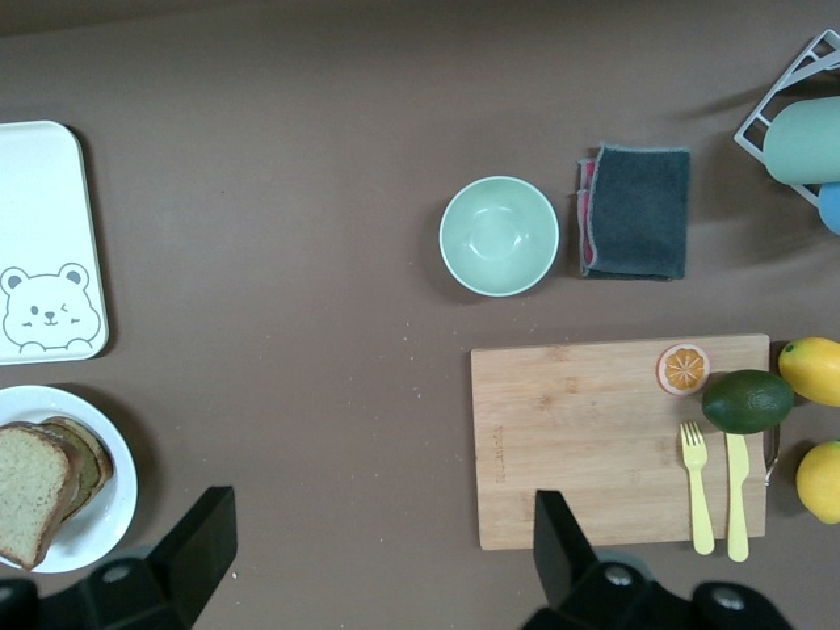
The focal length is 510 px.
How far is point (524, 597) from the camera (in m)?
0.612
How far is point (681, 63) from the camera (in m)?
0.538
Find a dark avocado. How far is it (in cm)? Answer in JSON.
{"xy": [747, 402], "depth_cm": 50.7}
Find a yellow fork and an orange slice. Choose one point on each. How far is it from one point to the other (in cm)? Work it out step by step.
Yellow fork: pixel (697, 483), depth ~ 57.3 cm
Orange slice: pixel (684, 369), depth ~ 55.8 cm
Offset in the image plane ~ 13.4 cm
Depth offset = 57.3 - 55.8 = 1.5 cm
Straight-line distance = sqrt(offset in the image plane**2 + depth offset**2) = sqrt(13.4**2 + 1.5**2) = 13.5 cm
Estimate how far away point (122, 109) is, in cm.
56.1
